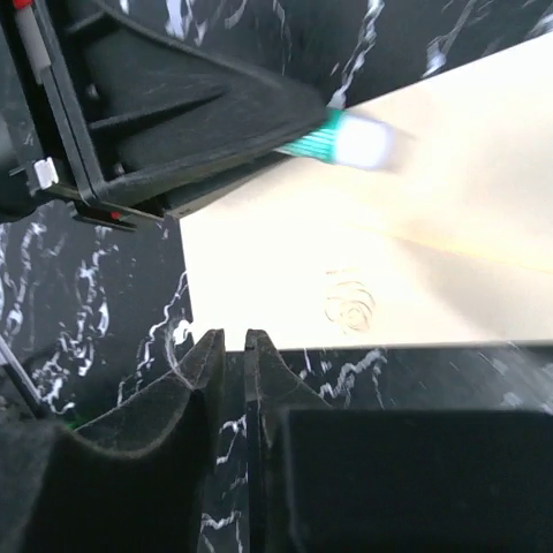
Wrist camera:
Question: The green-and-white glue stick and the envelope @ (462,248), which one is more close to the robot fingers?
Answer: the green-and-white glue stick

